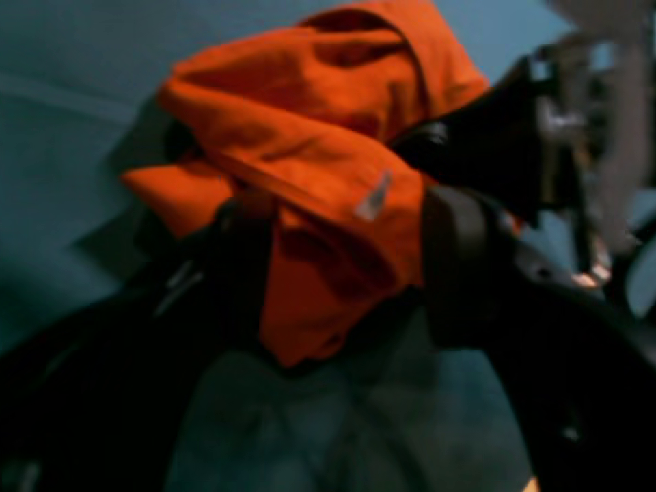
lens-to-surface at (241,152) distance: 0.16 m
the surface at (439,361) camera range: 0.23 m
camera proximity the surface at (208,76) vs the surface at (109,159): the surface at (208,76)
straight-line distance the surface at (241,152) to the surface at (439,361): 0.17 m
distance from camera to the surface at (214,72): 0.16 m
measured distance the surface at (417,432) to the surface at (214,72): 0.21 m
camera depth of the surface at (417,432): 0.21 m
